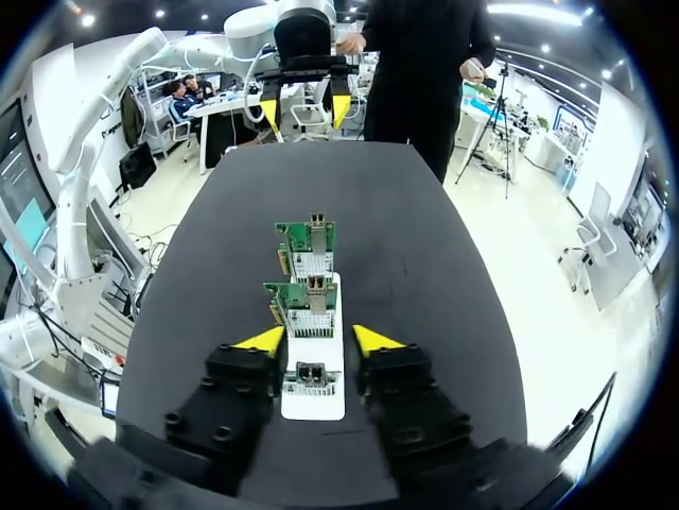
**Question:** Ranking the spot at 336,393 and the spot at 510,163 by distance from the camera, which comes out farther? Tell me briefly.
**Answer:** The spot at 510,163, I'd say.

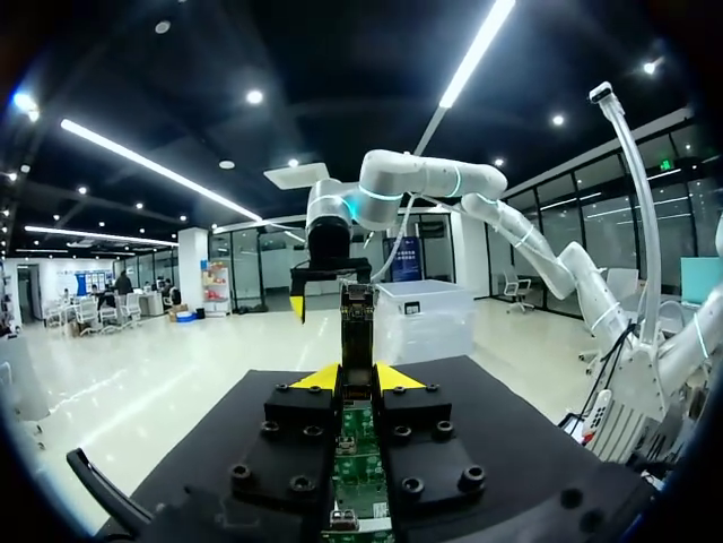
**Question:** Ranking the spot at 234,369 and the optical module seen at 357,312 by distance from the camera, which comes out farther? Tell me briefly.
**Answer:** The spot at 234,369, I'd say.

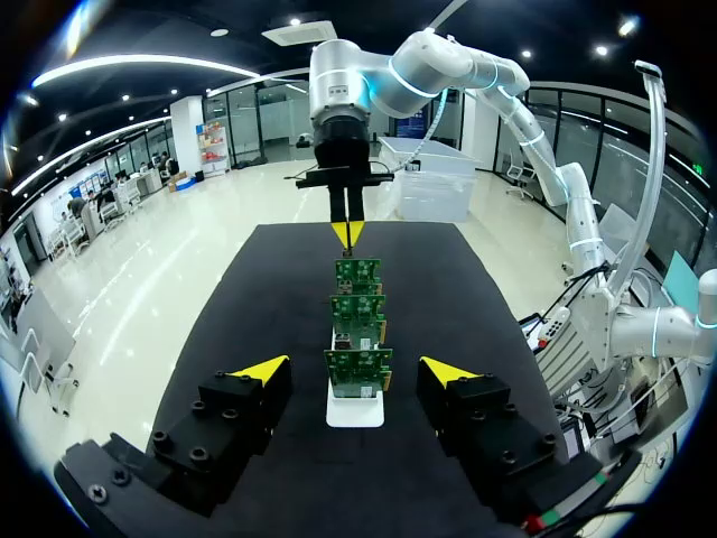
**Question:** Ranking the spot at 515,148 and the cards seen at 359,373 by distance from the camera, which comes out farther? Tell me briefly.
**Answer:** The spot at 515,148, I'd say.

